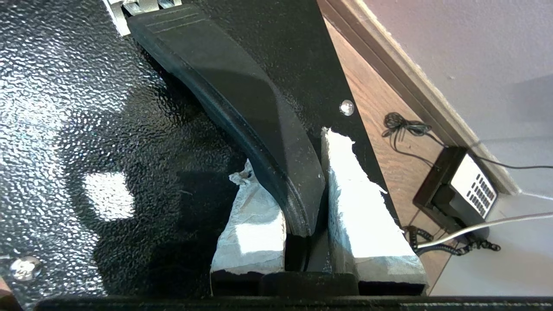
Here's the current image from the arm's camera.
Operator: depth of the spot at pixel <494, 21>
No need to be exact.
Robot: 33 centimeters
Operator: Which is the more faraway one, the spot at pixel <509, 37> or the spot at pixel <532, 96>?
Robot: The spot at pixel <532, 96>
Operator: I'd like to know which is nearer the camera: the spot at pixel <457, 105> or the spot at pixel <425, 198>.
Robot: The spot at pixel <457, 105>
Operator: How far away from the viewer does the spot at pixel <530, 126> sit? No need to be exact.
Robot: 45 centimeters
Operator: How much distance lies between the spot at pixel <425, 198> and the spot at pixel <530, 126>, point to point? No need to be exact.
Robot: 24 centimeters
